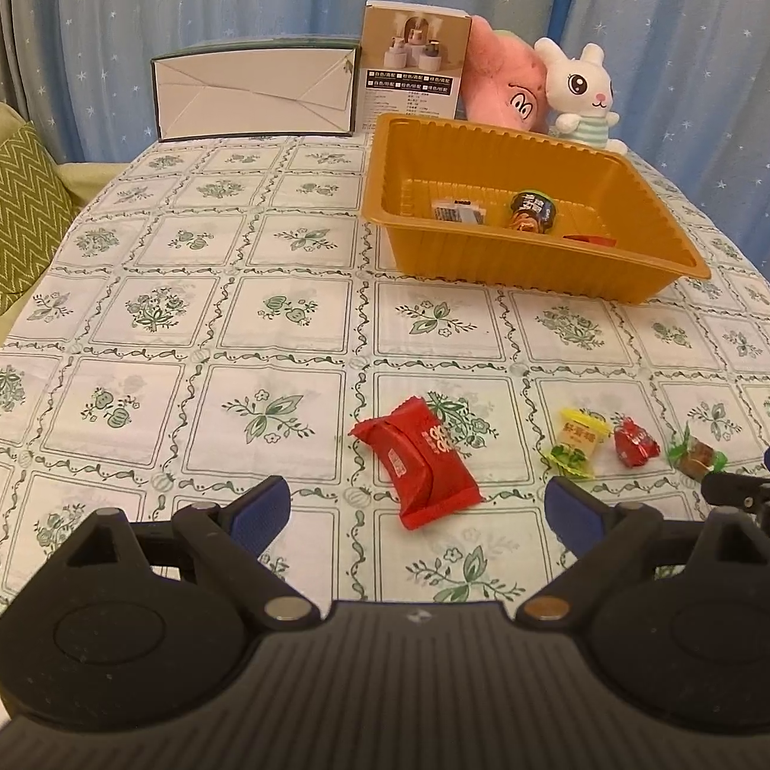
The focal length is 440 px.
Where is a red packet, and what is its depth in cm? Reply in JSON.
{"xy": [434, 485], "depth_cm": 19.5}
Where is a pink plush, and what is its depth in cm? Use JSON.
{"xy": [503, 73], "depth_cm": 47.7}
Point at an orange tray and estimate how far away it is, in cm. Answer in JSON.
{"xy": [424, 161], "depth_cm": 40.5}
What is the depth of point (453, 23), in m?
0.41
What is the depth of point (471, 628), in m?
0.06
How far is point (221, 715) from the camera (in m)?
0.04
